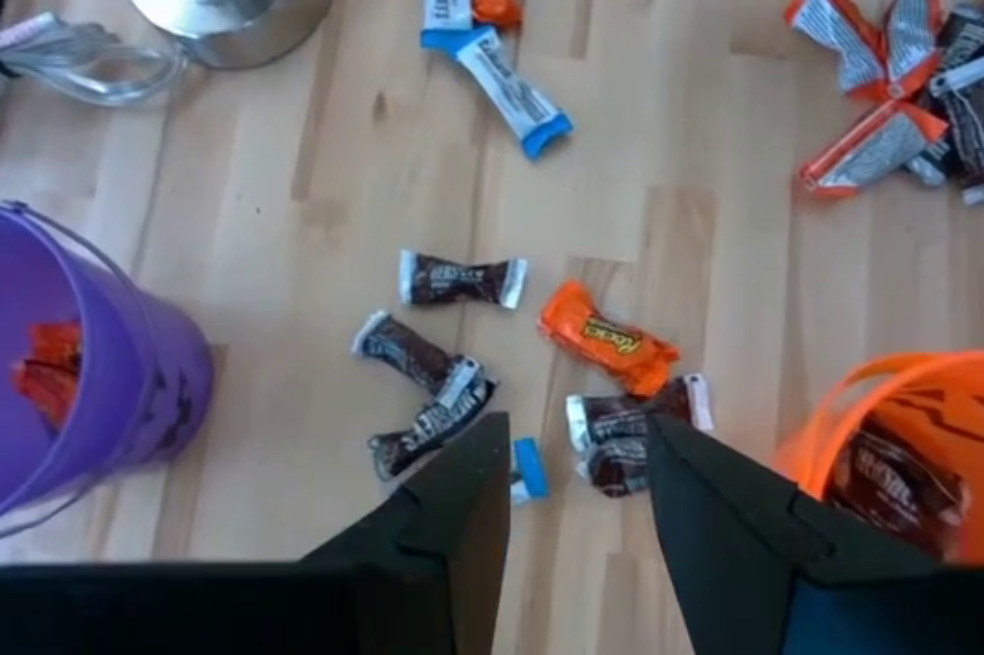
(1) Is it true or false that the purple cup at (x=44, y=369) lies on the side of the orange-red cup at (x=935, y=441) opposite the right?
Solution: true
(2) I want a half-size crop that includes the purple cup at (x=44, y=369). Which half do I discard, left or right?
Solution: right
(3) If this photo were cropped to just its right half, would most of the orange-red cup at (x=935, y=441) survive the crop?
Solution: yes
